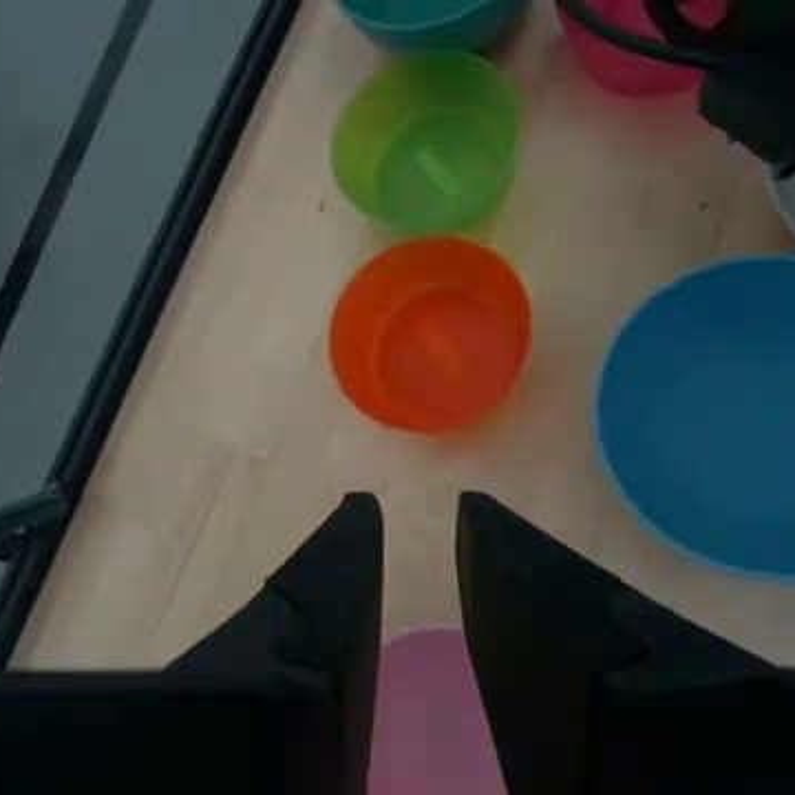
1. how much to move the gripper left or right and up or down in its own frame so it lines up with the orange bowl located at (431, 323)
right 3.3 cm, down 5.2 cm
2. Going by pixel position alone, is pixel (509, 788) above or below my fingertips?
below
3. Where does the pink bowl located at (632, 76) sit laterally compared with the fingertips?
right 15.3 cm
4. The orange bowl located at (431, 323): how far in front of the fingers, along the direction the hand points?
35.0 cm
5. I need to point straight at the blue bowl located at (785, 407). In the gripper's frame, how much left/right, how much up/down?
right 20.6 cm, down 7.0 cm
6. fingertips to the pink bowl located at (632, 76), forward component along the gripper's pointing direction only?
37.6 cm
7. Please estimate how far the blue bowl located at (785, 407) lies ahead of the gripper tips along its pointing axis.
24.6 cm
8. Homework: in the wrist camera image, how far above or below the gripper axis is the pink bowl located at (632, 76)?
up 9.6 cm
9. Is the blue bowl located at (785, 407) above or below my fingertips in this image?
above
